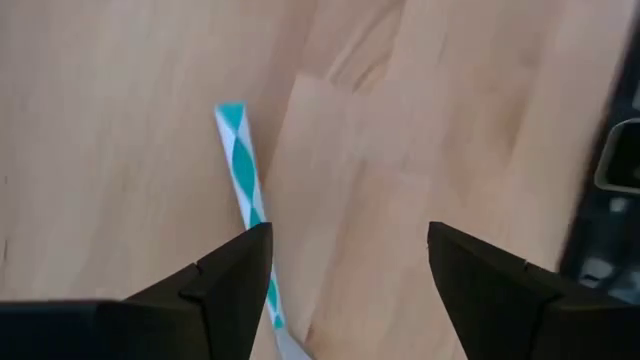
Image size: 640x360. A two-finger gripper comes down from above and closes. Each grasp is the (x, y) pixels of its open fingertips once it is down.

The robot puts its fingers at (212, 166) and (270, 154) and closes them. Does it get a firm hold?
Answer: Yes

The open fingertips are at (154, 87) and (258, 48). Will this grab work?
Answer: No

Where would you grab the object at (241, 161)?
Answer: [[207, 169], [276, 157]]

